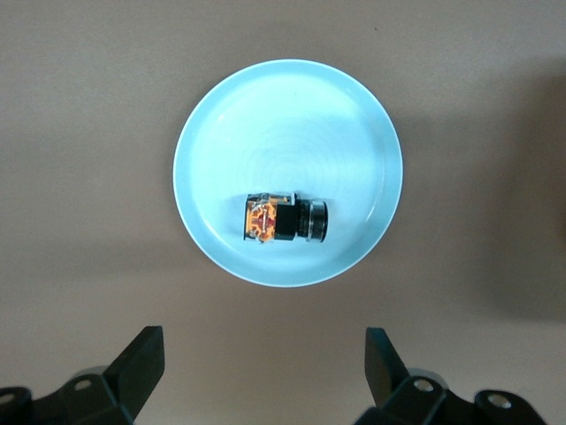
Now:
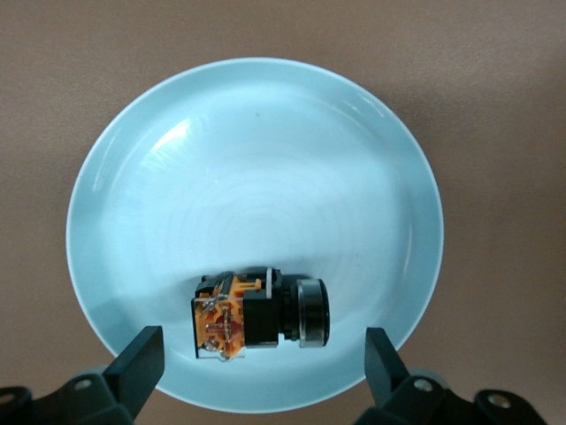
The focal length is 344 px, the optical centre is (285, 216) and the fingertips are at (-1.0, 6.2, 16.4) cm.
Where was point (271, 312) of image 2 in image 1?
[293, 214]
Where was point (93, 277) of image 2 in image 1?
[184, 185]
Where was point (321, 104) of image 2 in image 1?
[335, 91]
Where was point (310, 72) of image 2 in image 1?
[331, 71]
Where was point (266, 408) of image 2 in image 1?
[281, 283]
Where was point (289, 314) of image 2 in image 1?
[303, 218]
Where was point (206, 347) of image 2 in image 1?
[250, 234]
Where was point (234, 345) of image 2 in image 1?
[267, 234]
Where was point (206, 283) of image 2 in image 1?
[252, 196]
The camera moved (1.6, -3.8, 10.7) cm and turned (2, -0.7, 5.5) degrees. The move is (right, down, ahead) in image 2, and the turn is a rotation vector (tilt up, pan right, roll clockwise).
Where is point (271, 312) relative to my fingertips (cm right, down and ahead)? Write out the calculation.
Same point in image 1: (293, 214)
Lens distortion: small
Corrected for the turn = (293, 214) rotated by (-2, 0.7, -5.5) degrees = (298, 225)
Shift in y = 225 − 312 = -87 px
Pixels from centre = 225 − 216 = 9 px
Depth = (focal length × move down − pixels from centre × move ahead) ÷ shift = (344 × (-3.8) − 9 × 10.7) ÷ (-87) = (-1307.2 − 96.3) ÷ (-87) = -1403.5 ÷ (-87) = 16.1 cm
Right of the camera = (x − centre x) × depth ÷ focal length = (271 − 285) × 16.1 ÷ 344 = -0.7 cm
Down from the camera = (y − centre y) × depth ÷ focal length = (312 − 216) × 16.1 ÷ 344 = 4.5 cm
From the fingertips = (right, down, depth) − fingertips = (-0.7, 4.5, 16.1) − (-1.0, 6.2, 16.4) = (0.3, -1.7, -0.3) cm
Would closing now pinch that exact spot? maybe
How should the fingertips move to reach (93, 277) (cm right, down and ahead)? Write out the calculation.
Same point in image 1: (184, 185)
Lens distortion: small
Corrected for the turn = (184, 185) rotated by (-2, 0.7, -5.5) degrees = (187, 207)
Shift in x = 187 − 93 = 94 px
Pixels from centre = 187 − 285 = -98 px
Depth = (focal length × move right − pixels from centre × move ahead) ÷ shift = (344 × 1.6 − (-98) × 10.7) ÷ 94 = (550.4 − (-1048.6)) ÷ 94 = 1599 ÷ 94 = 17.0 cm
Right of the camera = (x − centre x) × depth ÷ focal length = (93 − 285) × 17.0 ÷ 344 = -9.5 cm
Down from the camera = (y − centre y) × depth ÷ focal length = (277 − 216) × 17.0 ÷ 344 = 3.0 cm
From the fingertips = (right, down, depth) − fingertips = (-9.5, 3.0, 17.0) − (-1.0, 6.2, 16.4) = (-8.5, -3.2, 0.6) cm
Would closing now pinch that exact spot? no
